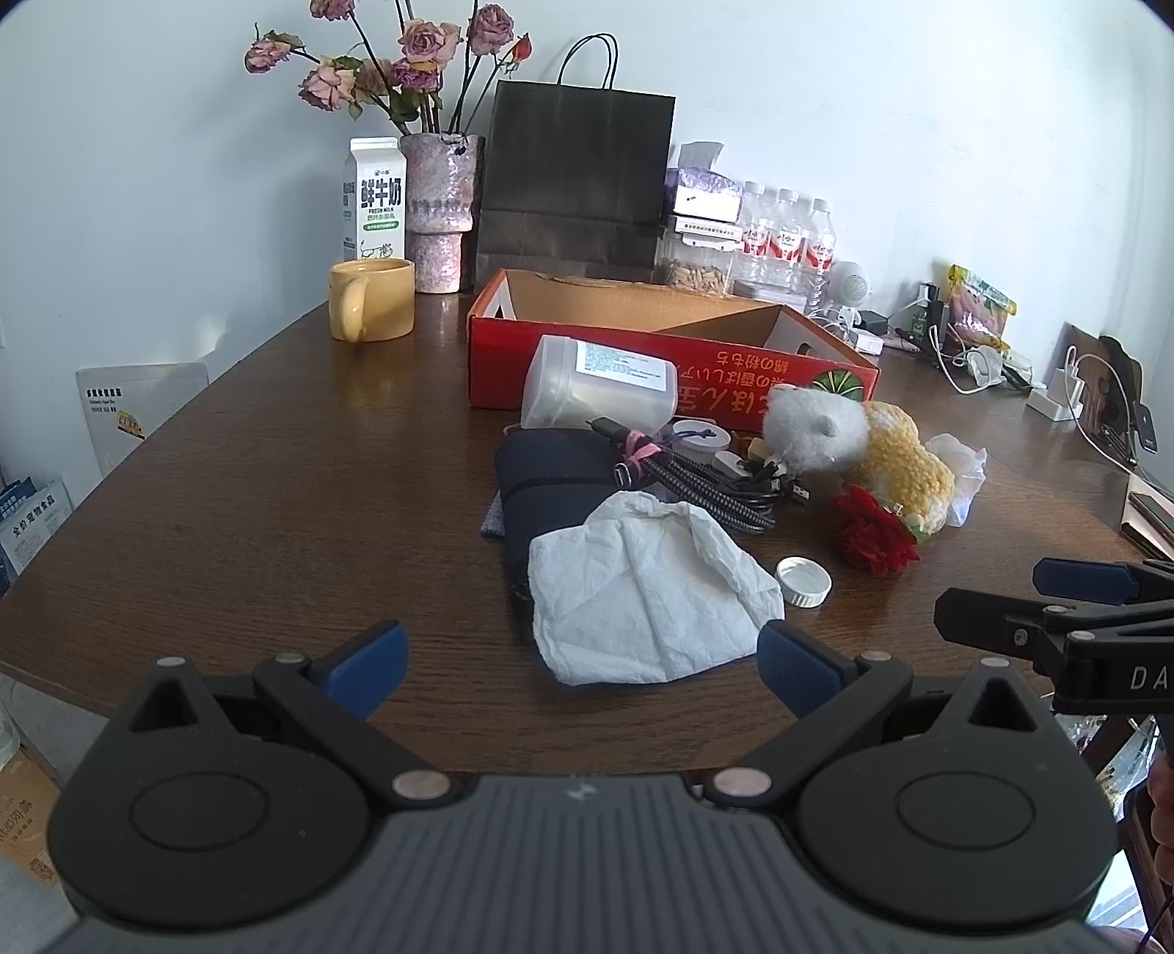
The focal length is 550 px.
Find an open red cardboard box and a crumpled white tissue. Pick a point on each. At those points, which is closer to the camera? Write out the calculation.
Open red cardboard box: at (739, 381), depth ≈ 39.2 cm
Crumpled white tissue: at (646, 588), depth ≈ 21.2 cm
Compare the depths: 21.2 < 39.2
Closer: crumpled white tissue
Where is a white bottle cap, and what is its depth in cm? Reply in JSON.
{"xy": [804, 582], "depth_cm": 25.3}
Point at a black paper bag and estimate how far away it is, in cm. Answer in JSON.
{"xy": [577, 184], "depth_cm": 67.0}
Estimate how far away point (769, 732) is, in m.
0.187
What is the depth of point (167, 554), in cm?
22.7
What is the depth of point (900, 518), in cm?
25.7
